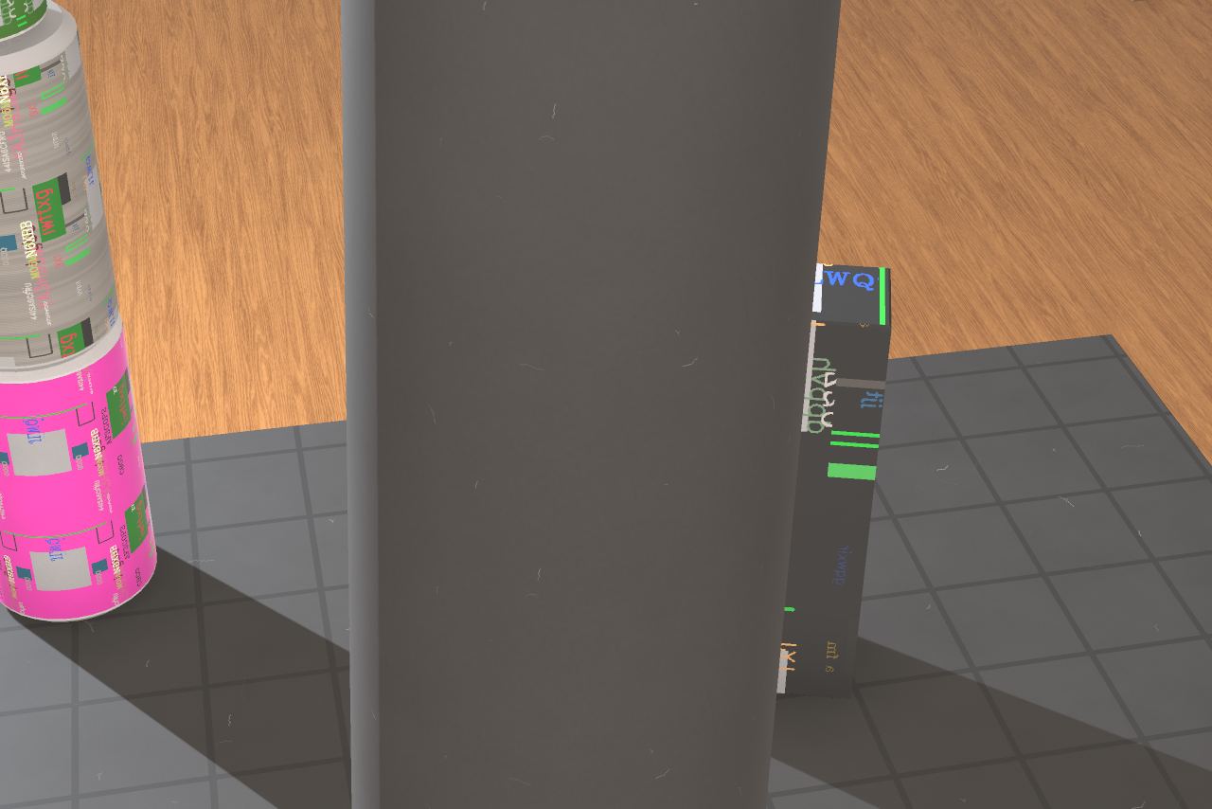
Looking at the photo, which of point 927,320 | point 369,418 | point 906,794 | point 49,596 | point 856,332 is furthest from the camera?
point 927,320

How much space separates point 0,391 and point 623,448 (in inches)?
20.29

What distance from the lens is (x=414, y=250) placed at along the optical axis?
0.267 metres

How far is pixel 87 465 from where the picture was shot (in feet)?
2.503

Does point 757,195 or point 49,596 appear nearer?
point 757,195

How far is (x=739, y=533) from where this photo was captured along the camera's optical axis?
286 millimetres

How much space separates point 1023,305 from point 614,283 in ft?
7.296

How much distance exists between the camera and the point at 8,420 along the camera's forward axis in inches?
29.23

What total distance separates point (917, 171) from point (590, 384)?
2483 mm

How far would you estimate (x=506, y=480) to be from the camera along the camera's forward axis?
0.273 m

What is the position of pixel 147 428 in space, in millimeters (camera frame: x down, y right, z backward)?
(26, -496, -2198)

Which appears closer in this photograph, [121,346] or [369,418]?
[369,418]

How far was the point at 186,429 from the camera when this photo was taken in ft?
7.211

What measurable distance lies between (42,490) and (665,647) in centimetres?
52.4

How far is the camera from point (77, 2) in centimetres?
310.4

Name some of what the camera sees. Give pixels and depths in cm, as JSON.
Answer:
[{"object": "can", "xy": [73, 488], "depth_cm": 76.5}]

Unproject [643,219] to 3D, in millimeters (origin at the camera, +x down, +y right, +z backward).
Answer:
(-23, 5, -257)

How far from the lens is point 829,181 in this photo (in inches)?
105.12
